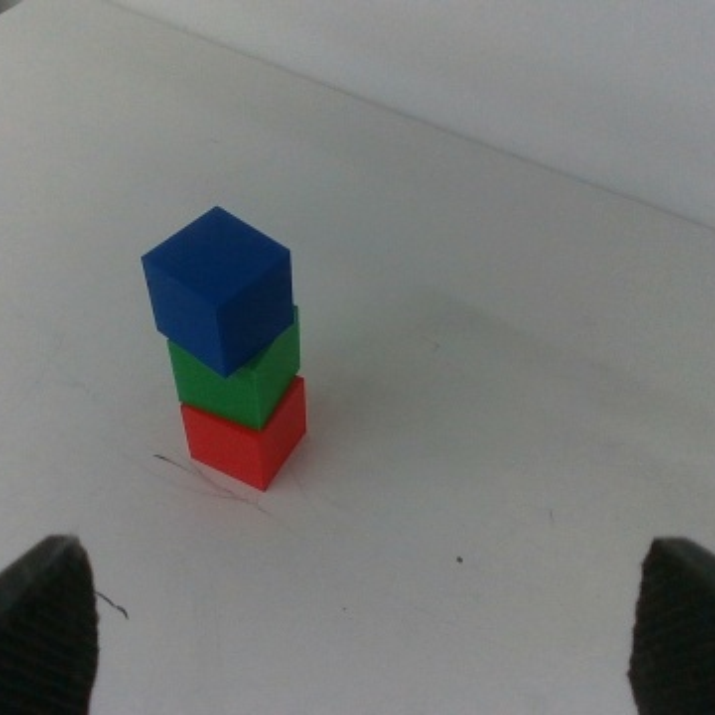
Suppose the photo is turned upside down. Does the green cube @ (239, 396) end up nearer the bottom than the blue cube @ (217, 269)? No.
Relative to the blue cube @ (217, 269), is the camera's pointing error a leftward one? No.
